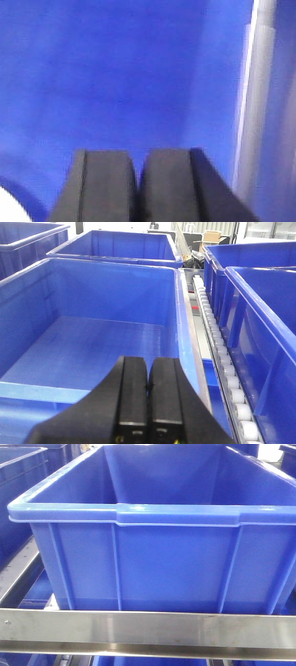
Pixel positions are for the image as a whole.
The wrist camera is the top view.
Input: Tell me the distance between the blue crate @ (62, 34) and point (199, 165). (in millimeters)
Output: Just about 366 mm.
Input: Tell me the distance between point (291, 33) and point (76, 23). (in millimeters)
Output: Just about 188 mm.
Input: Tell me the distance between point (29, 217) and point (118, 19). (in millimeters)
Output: Just about 187 mm.
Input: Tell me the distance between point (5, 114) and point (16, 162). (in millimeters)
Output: Just about 44 mm.
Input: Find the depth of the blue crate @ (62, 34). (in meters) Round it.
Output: Roughly 0.45 m from the viewpoint.
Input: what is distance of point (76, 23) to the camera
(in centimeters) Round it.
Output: Roughly 46 cm from the viewpoint.
